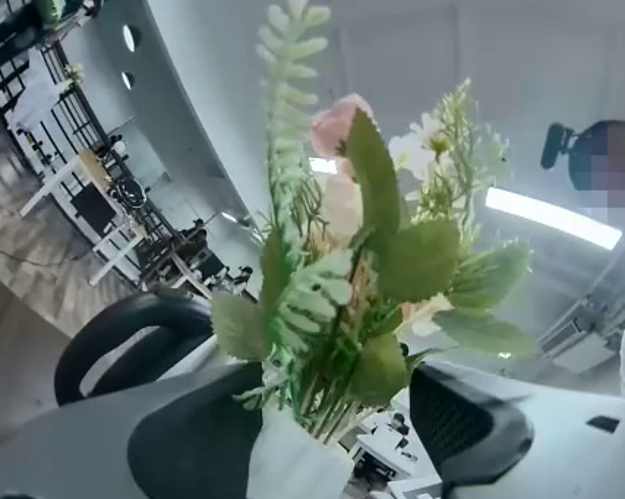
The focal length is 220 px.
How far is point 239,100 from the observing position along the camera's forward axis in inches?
111.31

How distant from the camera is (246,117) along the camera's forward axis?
301.4 centimetres

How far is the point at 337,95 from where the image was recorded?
2.670 metres

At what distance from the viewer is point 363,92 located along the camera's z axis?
240.0 cm

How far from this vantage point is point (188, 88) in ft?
7.654

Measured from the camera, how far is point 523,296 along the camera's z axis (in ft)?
7.427

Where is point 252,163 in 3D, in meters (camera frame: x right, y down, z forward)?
(-0.961, -1.366, 3.394)

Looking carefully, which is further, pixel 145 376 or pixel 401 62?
pixel 401 62

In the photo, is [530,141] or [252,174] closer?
[530,141]

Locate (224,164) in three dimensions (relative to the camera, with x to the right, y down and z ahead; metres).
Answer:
(-1.298, -1.244, 3.100)

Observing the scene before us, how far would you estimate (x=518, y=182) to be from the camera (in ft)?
5.633

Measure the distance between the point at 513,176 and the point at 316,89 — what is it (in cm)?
274.3

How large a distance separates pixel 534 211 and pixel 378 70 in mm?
2189

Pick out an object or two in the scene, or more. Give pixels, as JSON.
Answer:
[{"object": "ceiling", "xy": [523, 5]}, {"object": "flowers", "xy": [360, 283]}]

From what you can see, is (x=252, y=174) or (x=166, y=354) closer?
(x=166, y=354)

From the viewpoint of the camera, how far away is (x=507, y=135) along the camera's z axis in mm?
1565

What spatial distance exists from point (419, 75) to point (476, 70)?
0.593 metres

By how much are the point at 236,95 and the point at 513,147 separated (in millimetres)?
3464
